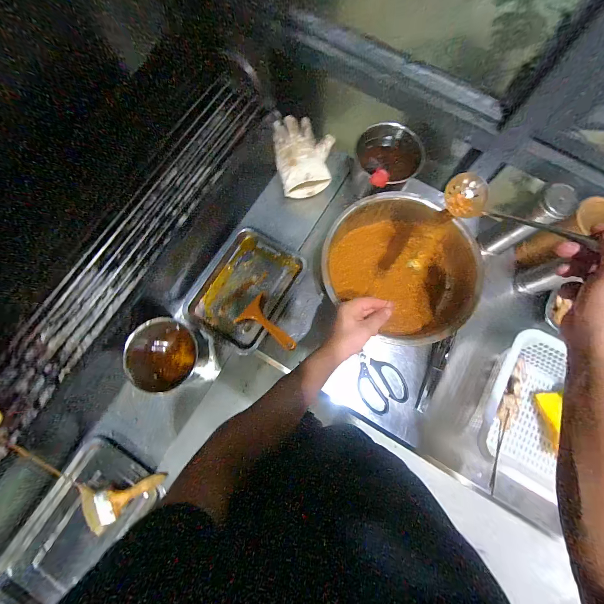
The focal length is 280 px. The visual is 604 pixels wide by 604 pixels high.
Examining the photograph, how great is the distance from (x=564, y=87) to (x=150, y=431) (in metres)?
1.02

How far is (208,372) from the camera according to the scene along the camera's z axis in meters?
0.62

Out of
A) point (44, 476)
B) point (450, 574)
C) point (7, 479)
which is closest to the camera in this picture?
point (450, 574)

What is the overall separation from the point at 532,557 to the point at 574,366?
0.51m

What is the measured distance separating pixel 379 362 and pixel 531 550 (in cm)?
43.4

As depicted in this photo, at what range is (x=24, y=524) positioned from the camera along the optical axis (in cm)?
53.1

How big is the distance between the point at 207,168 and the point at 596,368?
69.3 cm

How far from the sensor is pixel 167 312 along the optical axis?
2.038 ft

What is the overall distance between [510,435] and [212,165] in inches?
33.86

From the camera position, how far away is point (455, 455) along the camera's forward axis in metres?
0.59

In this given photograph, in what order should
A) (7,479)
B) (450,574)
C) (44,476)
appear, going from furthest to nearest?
1. (44,476)
2. (7,479)
3. (450,574)

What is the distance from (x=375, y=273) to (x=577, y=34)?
1.619 feet

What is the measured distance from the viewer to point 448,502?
0.63 meters

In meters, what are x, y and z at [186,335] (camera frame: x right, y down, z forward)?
(-0.259, 0.074, 0.632)

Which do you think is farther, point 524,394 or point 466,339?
point 466,339

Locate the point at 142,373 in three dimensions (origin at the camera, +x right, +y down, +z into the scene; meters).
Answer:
(-0.323, 0.146, 0.573)

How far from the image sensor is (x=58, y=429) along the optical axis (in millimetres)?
538

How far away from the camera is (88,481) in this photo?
22.04 inches

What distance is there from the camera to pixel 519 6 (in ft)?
2.72

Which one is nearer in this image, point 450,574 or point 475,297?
point 450,574

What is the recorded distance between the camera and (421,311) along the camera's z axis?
634 mm

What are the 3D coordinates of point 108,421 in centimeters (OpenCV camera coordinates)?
(-39.9, 24.6, 58.0)

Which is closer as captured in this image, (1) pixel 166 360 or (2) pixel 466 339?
(1) pixel 166 360
